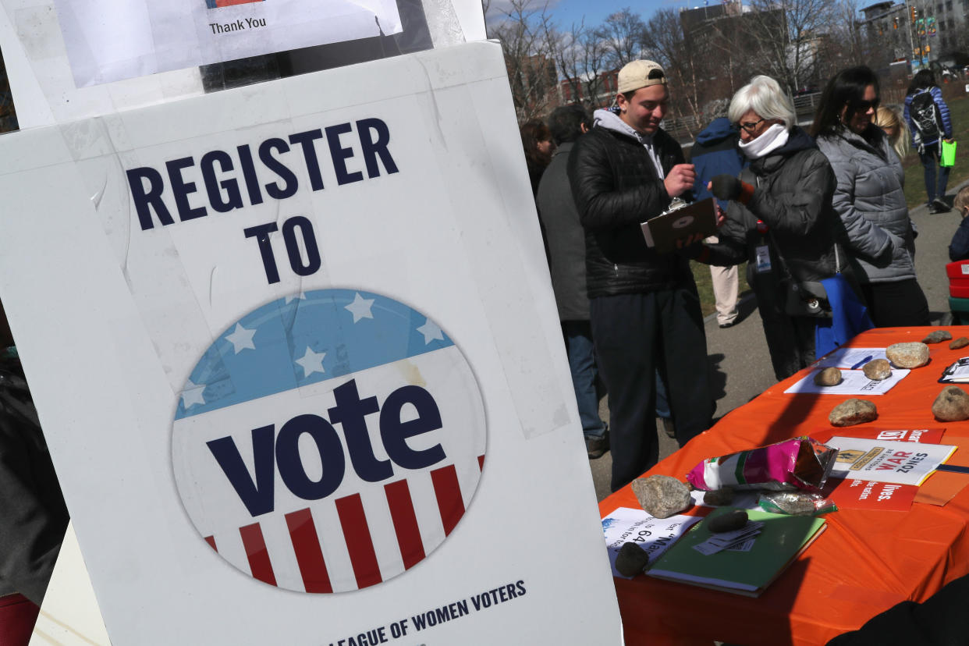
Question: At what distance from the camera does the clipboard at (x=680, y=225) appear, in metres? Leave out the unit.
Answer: 4.48

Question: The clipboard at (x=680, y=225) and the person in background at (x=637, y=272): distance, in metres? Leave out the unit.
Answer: 0.32

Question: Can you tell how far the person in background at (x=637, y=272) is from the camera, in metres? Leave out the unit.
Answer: 4.72

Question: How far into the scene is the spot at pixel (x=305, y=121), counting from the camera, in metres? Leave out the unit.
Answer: 2.10

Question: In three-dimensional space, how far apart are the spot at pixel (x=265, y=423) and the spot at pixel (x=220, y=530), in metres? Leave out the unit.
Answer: 0.22

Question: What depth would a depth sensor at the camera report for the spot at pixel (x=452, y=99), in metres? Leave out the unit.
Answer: 2.13

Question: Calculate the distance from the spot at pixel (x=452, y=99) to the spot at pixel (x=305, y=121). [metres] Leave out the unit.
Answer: 0.27

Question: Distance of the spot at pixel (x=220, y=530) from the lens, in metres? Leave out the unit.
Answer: 2.12

